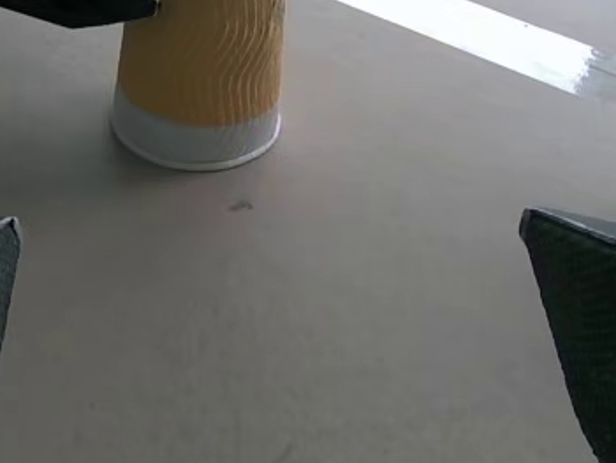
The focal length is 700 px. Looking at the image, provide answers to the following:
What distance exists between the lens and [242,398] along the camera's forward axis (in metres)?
0.205

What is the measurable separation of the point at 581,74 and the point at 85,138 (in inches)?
9.84

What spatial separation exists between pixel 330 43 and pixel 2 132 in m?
0.170

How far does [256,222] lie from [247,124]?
1.61 inches

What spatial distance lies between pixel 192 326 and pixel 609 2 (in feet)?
1.151

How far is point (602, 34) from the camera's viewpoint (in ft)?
1.312

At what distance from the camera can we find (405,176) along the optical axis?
0.287m

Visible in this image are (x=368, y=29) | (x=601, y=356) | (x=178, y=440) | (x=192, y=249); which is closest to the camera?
(x=601, y=356)

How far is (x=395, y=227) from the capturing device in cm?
26.5

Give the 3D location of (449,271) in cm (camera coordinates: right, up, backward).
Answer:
(4.9, -1.4, -25.4)

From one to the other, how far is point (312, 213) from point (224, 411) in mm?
89

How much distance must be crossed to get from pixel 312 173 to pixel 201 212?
5.0cm

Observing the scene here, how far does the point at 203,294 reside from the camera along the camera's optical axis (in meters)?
0.229

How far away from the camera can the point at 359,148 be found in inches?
11.61

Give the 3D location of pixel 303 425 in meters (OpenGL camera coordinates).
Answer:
(-0.002, -0.054, -0.203)

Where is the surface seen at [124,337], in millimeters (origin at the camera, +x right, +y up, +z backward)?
(-56, -33, -211)

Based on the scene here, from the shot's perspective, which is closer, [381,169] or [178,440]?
[178,440]

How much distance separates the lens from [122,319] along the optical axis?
8.50 inches

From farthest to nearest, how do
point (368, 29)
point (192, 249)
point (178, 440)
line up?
point (368, 29) > point (192, 249) > point (178, 440)

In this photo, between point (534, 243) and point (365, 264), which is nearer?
point (534, 243)

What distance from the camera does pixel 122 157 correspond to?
0.879ft

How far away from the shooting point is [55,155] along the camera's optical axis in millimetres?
262

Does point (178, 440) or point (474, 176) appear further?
point (474, 176)
